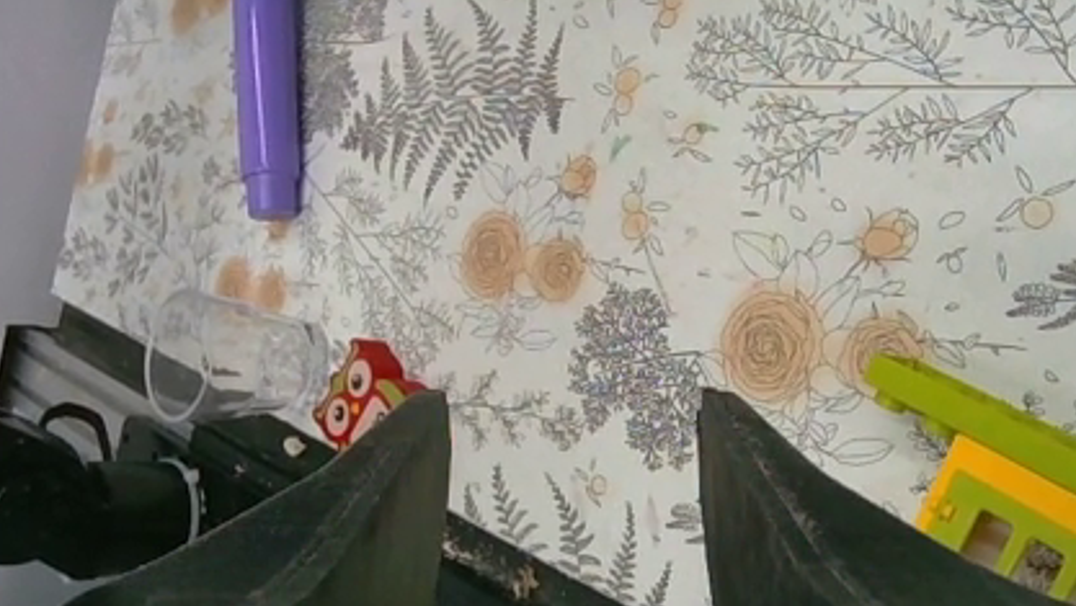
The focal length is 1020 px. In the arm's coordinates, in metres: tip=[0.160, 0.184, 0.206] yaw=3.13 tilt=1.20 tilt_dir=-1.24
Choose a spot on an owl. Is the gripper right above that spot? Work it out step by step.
Owl: pixel (370, 385)
Spot straight below the gripper: (980, 449)
Error right in the picture ≈ -0.278 m
Error up in the picture ≈ 0.036 m
Picture right, in the arm's axes = (cos(yaw), sin(yaw)) = (cos(3.13), sin(3.13)) = (-1.000, 0.012)
Picture up, in the arm's axes = (-sin(yaw), cos(yaw)) = (-0.012, -1.000)
Move = error right · picture right + error up · picture up = -0.278 · (-1.000, 0.012) + 0.036 · (-0.012, -1.000) = (0.278, -0.039) m
Target = tip + move = (0.160, 0.184) + (0.278, -0.039) = (0.438, 0.145) m
Distance to move = √(0.278² + (-0.039)²) = 0.281 m
Lined up (within 0.02 m)? 0.281 ≥ 0.02, so no
